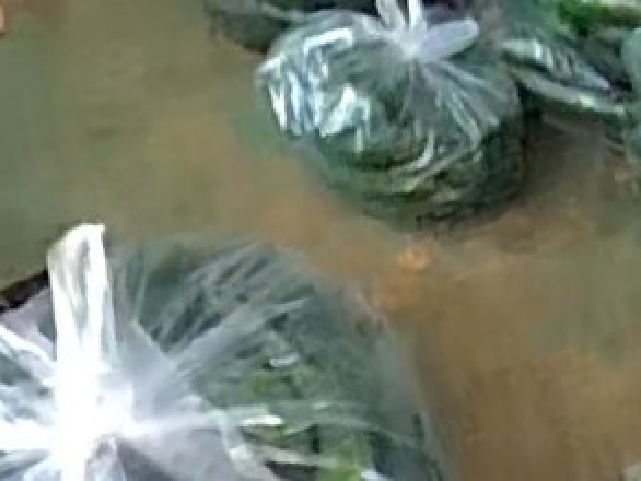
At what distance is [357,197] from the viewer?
140.0cm

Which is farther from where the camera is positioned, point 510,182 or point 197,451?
point 510,182

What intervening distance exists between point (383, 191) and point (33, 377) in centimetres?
78.4

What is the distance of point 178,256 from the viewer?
70.3 cm

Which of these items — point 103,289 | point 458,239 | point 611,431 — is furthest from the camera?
point 458,239

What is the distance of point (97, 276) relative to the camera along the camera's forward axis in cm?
64.9

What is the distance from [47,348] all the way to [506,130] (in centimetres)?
83.1

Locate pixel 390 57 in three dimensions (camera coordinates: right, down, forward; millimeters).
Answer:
(80, -209, 1403)

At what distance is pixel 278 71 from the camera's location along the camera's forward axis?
146.2 cm

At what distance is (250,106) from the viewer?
5.075ft

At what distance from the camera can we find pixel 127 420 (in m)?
0.586

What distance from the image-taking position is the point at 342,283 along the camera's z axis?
4.680ft

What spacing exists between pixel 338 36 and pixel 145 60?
28.5 cm

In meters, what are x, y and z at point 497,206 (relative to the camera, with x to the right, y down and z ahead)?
(0.200, -0.038, 1.384)

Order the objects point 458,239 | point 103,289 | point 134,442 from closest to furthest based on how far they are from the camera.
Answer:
1. point 134,442
2. point 103,289
3. point 458,239

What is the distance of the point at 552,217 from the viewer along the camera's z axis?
1383 millimetres

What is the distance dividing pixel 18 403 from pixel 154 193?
783 mm

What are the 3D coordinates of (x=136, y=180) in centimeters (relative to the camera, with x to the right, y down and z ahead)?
(-20.1, -6.7, 138.5)

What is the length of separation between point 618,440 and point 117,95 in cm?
72.9

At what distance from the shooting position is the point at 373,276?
4.668ft

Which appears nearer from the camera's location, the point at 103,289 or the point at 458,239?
the point at 103,289

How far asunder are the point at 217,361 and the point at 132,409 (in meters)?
0.055
